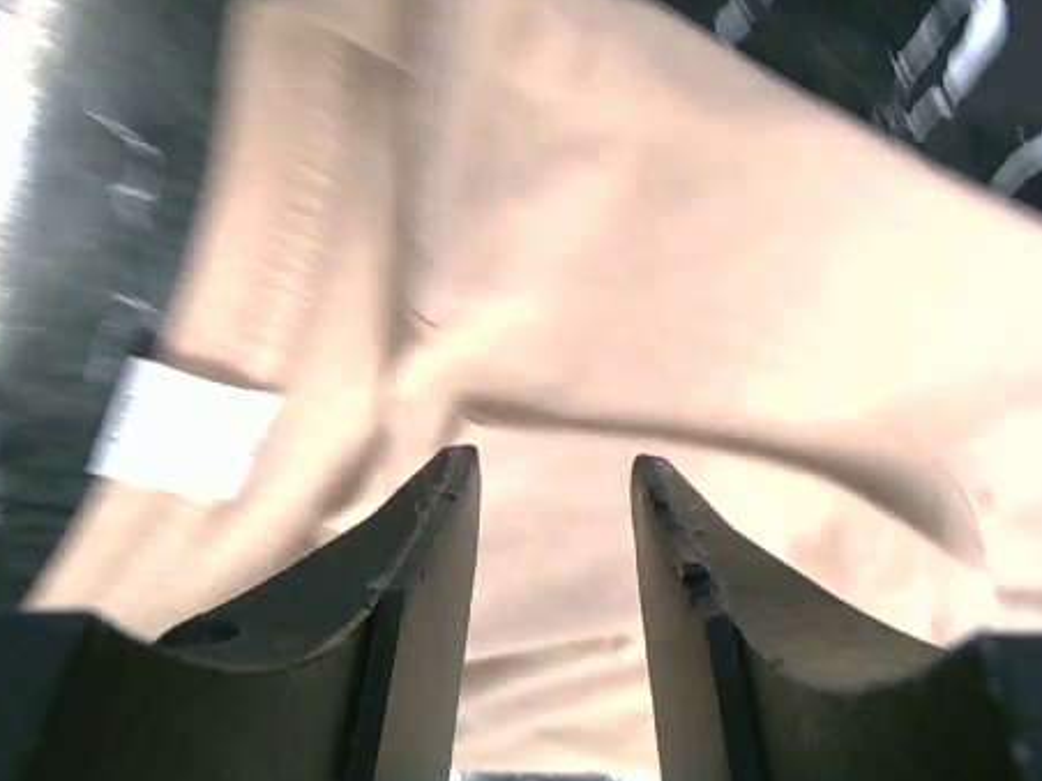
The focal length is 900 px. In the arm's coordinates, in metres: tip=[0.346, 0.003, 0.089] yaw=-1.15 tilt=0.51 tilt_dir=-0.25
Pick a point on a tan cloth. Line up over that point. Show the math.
Tan cloth: at (519, 220)
Where the gripper would land: (449, 292)
Offset right in the picture ≈ 0.017 m
Offset up in the picture ≈ 0.016 m
Picture right, in the arm's axes = (cos(yaw), sin(yaw)) = (cos(-1.15), sin(-1.15)) = (0.408, -0.913)
Picture up, in the arm's axes = (-sin(yaw), cos(yaw)) = (0.913, 0.408)
Move = offset right · picture right + offset up · picture up = 0.017 · (0.408, -0.913) + 0.016 · (0.913, 0.408) = (0.022, -0.009) m
Target = tip + move = (0.346, 0.003) + (0.022, -0.009) = (0.368, -0.006) m
Distance to move = √(0.022² + (-0.009)²) = 0.024 m
Lined up already (within 0.02 m)? 0.024 ≥ 0.02, so no
